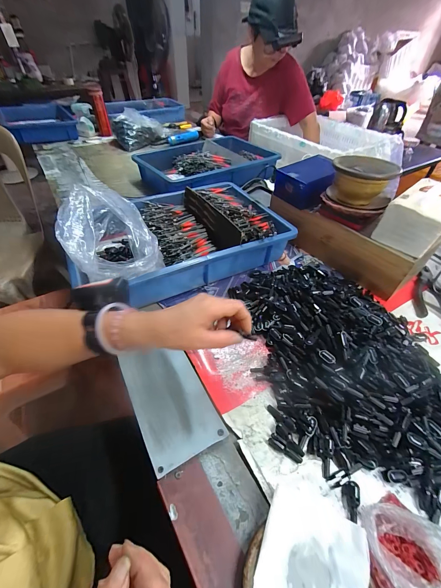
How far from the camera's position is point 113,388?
28.39 inches

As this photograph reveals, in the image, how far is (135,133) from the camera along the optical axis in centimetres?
107.5

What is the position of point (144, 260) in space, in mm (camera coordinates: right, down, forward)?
(-112, -50, 370)

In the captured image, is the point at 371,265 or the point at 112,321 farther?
the point at 371,265

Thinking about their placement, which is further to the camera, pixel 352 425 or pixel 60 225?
pixel 60 225

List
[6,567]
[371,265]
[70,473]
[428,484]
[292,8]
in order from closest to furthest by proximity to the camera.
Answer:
[6,567], [428,484], [70,473], [371,265], [292,8]

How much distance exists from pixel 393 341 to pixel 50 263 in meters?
1.323

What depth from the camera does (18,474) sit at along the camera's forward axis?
34.2cm

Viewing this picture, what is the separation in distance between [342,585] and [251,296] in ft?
1.184

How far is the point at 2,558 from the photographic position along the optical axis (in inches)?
8.95

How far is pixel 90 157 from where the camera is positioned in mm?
1040

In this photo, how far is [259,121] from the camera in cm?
111.3

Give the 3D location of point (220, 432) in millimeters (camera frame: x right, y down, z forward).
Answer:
(0, 173, 314)

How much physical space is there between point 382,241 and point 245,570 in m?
0.497

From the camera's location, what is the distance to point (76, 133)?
1186 mm

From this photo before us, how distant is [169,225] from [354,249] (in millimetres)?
391

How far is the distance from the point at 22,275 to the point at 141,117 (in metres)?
0.822

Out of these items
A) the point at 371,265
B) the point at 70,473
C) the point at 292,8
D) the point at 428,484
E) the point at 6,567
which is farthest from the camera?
the point at 292,8

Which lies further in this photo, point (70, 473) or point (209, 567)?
point (70, 473)

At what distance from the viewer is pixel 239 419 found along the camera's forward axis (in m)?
0.330

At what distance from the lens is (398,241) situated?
1.438 feet

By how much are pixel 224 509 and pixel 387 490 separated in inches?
7.42

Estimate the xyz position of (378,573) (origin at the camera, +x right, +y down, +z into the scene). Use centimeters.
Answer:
(14.4, 25.5, 22.8)
